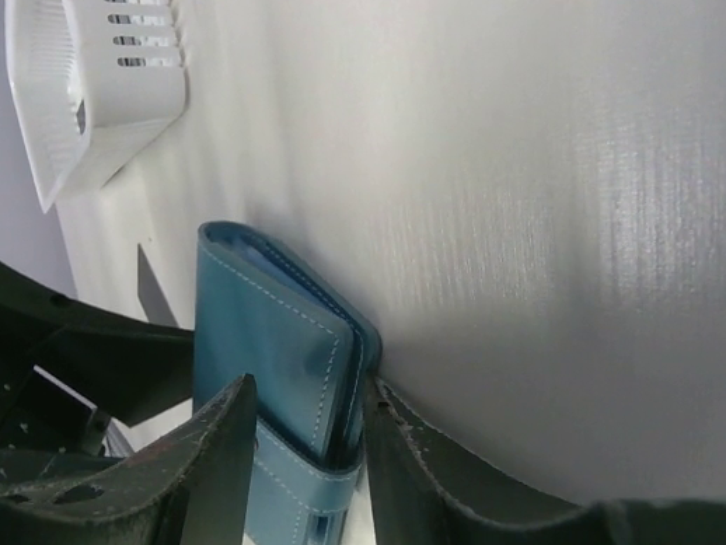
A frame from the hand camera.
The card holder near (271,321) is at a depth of 15.6 centimetres.
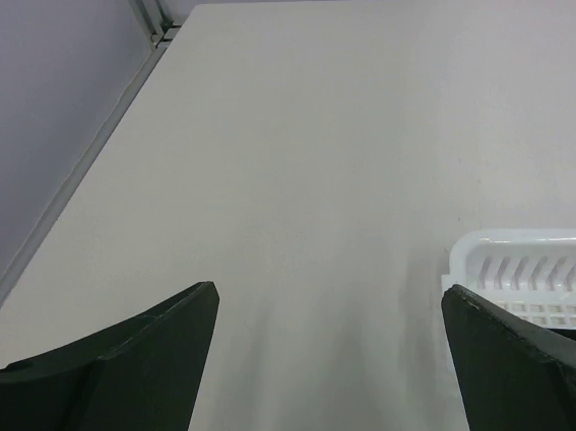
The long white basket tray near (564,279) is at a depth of 22.8 centimetres.
